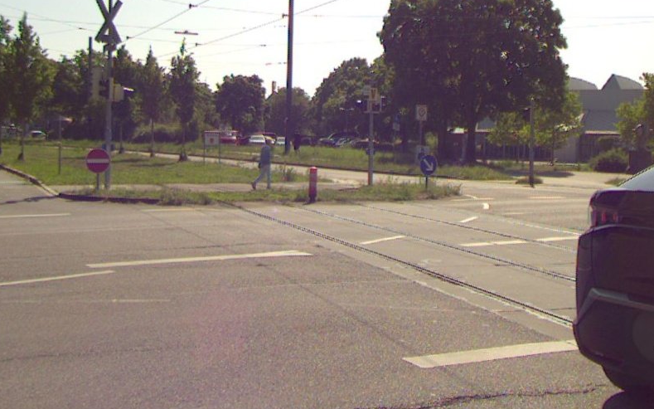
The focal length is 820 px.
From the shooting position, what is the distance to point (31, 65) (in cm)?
3816

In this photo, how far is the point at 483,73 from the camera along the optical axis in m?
50.1

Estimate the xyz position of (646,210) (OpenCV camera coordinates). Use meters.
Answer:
(1.41, 0.02, 3.68)

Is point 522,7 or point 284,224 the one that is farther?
point 522,7

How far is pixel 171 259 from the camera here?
30.2 feet

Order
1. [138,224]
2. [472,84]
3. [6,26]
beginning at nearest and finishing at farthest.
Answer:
[138,224], [6,26], [472,84]

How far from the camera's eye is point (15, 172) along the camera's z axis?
26214 millimetres

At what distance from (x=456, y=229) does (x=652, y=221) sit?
9.59 m

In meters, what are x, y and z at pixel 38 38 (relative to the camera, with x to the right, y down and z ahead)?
(-13.81, -7.61, 38.02)

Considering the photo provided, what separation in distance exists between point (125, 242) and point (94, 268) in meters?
2.03

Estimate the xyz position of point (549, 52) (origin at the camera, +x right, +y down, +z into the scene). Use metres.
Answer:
(13.37, -8.81, 49.26)

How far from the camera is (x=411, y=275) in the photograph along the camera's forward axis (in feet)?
28.6

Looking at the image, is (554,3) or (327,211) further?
(554,3)

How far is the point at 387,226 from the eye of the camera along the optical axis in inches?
525

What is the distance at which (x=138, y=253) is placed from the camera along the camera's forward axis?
9.40m

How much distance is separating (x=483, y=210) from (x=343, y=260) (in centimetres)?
779

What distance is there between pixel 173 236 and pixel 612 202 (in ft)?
27.2

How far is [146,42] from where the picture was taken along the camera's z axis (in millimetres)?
50416

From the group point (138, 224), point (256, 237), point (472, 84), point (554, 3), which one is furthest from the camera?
point (554, 3)

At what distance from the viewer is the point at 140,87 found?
163 ft

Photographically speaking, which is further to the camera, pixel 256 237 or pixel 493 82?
pixel 493 82

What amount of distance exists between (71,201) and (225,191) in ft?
13.3

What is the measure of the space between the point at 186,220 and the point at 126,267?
4758 mm
